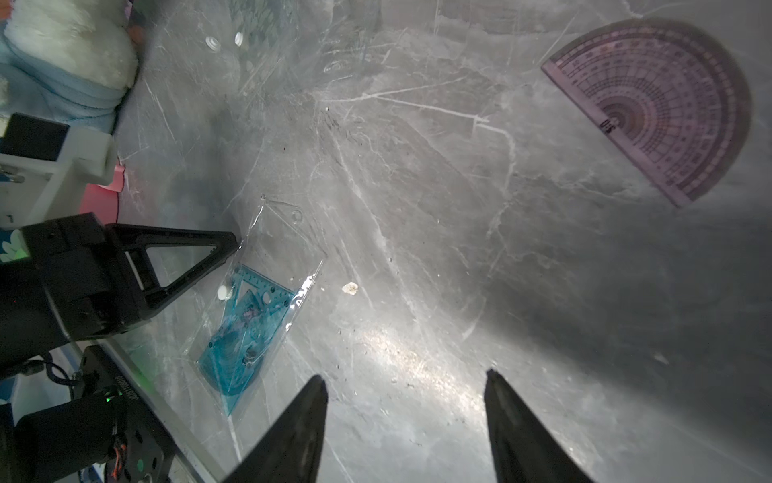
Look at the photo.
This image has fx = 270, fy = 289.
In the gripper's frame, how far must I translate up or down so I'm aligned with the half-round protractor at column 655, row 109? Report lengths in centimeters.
8.0 cm up
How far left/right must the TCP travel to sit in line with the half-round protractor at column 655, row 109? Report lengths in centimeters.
12.8 cm right
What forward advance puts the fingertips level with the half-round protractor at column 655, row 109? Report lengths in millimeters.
86 mm
